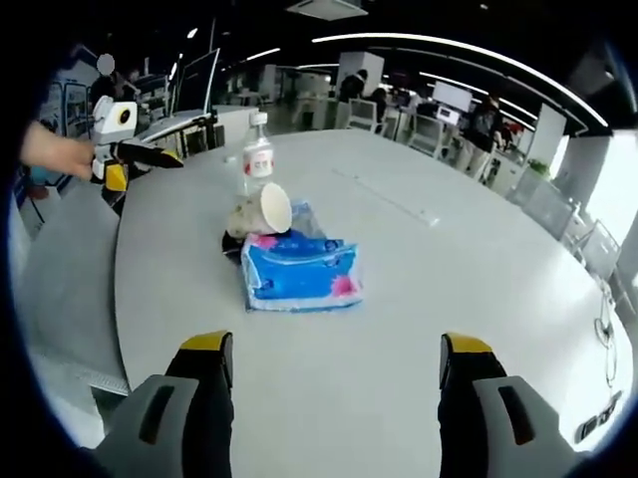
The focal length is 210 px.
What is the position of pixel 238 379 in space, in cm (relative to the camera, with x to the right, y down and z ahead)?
(-9.5, 13.9, 16.6)

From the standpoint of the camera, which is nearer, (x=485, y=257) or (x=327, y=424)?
(x=327, y=424)

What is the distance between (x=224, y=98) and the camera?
321.7 cm

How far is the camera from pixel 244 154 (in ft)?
1.082

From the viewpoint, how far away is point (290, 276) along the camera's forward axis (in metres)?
0.230

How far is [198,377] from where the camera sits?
0.058 m

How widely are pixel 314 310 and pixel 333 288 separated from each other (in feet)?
0.118

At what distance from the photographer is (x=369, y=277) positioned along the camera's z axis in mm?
292

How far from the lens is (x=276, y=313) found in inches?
9.19

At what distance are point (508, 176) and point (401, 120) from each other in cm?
201.2

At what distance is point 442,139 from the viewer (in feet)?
7.254

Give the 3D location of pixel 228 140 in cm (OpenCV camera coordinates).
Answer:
(-104.7, -103.5, 175.7)

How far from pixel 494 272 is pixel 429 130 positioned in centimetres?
256.5

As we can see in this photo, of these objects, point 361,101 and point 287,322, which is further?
point 361,101

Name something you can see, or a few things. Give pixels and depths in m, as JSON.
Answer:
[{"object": "paper cup", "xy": [261, 210], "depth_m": 0.245}, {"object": "blue packet", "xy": [299, 272], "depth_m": 0.233}]

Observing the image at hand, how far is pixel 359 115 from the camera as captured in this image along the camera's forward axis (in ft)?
8.725

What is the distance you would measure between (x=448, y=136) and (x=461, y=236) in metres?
2.956

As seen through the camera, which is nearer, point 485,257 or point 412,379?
point 412,379
